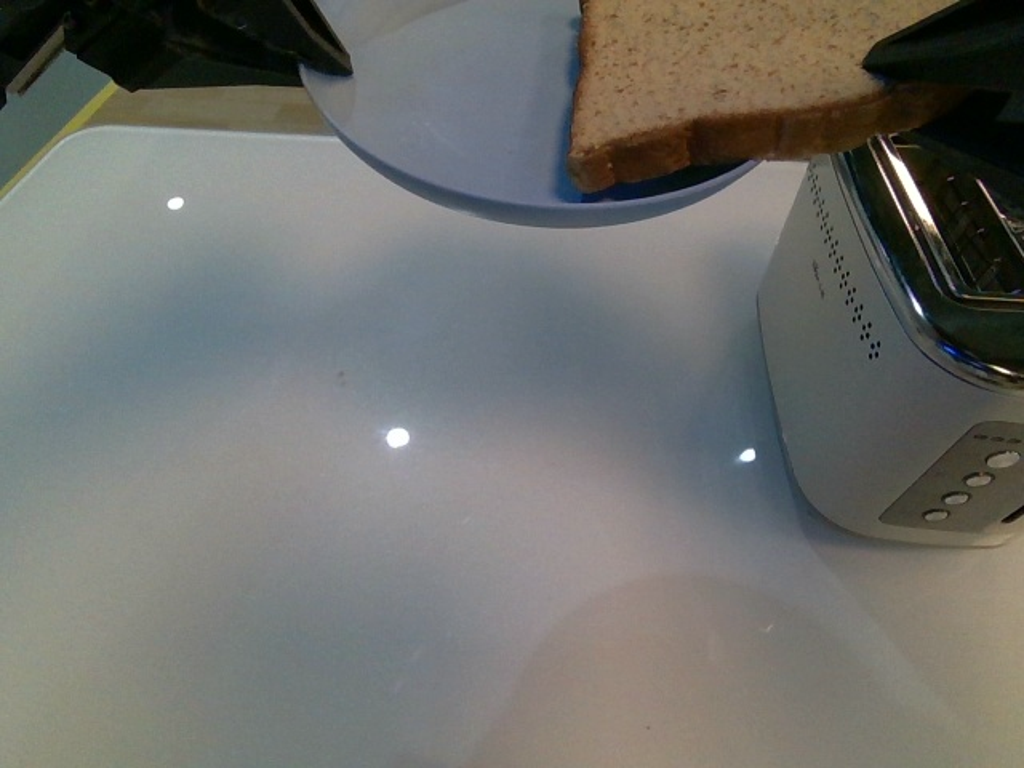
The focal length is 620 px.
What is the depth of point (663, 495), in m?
0.46
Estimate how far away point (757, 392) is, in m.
0.48
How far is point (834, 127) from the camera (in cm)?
19.6
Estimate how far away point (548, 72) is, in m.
0.27
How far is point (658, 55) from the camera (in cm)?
23.6
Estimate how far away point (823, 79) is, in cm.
20.2
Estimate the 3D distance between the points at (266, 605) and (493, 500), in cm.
16.6
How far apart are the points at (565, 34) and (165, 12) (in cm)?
16.0
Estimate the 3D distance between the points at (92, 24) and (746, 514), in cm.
44.5
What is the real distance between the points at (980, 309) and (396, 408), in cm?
37.6
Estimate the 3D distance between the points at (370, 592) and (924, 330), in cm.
35.0
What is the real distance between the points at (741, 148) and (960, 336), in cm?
16.7
